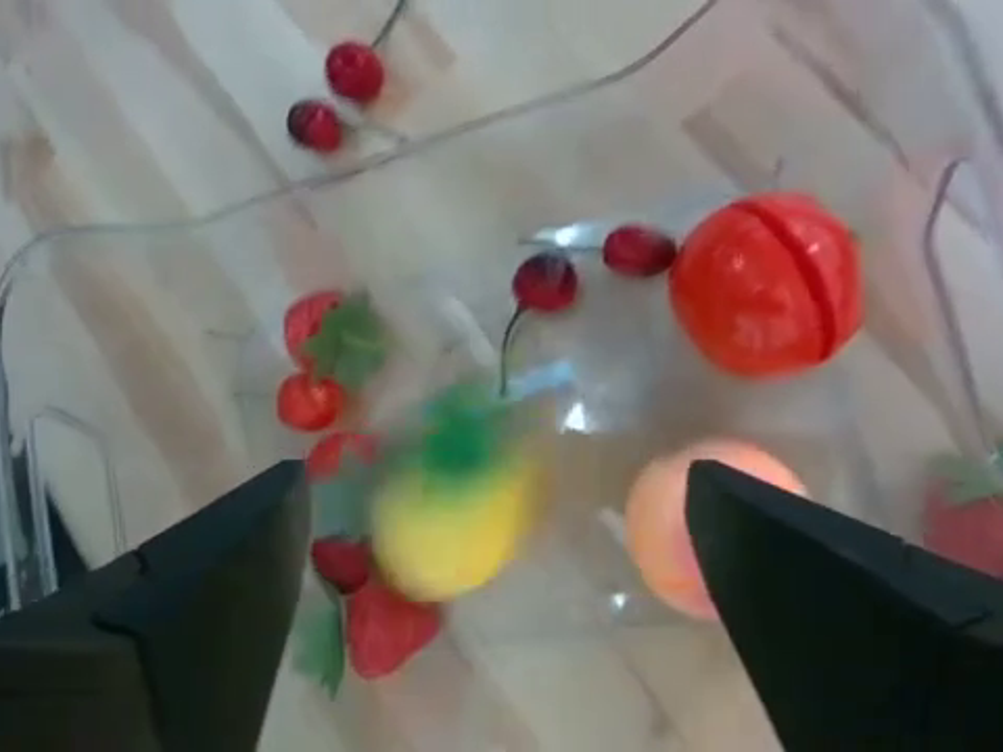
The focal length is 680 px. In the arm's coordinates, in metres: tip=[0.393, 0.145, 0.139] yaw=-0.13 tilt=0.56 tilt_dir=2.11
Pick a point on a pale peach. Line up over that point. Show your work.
Pale peach: pixel (665, 523)
Where the gripper would land: (629, 450)
Error right in the picture ≈ 0.014 m
Error up in the picture ≈ -0.018 m
Picture right, in the arm's axes = (cos(yaw), sin(yaw)) = (cos(-0.13), sin(-0.13)) = (0.992, -0.130)
Picture up, in the arm's axes = (-sin(yaw), cos(yaw)) = (0.130, 0.992)
Move = error right · picture right + error up · picture up = 0.014 · (0.992, -0.130) + (-0.018) · (0.130, 0.992) = (0.012, -0.020) m
New position = tip + move = (0.393, 0.145) + (0.012, -0.020) = (0.405, 0.125) m
Length of the move = √(0.012² + (-0.020)²) = 0.023 m
Lined up before moving (within 0.02 m)? 0.023 ≥ 0.02, so no
